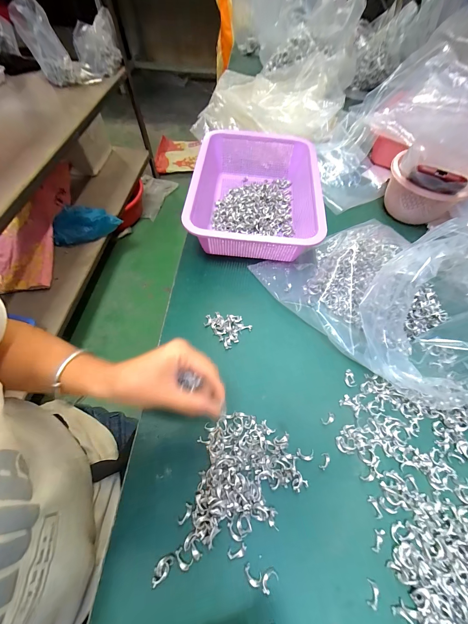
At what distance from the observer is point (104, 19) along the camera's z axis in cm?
94.4

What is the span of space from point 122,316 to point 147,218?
0.65 meters

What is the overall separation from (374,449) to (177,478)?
0.24 m

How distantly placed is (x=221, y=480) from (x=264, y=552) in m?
0.08

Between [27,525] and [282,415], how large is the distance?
25.4cm

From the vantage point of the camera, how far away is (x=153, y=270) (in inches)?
49.24

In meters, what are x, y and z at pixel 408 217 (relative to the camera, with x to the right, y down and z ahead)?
(0.339, -0.184, 0.490)

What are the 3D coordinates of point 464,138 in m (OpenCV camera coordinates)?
(0.413, -0.311, 0.451)

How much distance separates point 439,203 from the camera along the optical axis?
1.464 ft

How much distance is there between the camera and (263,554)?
0.843 feet

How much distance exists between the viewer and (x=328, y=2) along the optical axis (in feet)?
2.47

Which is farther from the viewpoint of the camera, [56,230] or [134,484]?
[56,230]

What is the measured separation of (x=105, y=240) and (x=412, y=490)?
3.996ft

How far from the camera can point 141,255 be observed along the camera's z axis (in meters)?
1.33

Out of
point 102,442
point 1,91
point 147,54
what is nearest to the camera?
point 102,442

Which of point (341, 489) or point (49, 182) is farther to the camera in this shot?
point (49, 182)

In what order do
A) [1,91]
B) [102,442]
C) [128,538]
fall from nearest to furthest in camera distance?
1. [128,538]
2. [102,442]
3. [1,91]

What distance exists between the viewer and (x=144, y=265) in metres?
1.29

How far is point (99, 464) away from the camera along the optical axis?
0.34 m

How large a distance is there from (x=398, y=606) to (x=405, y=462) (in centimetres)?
12.7

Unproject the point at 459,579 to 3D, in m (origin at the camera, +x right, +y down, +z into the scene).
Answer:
(0.220, 0.261, 0.245)

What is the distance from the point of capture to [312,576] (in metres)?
0.25

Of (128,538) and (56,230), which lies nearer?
(128,538)
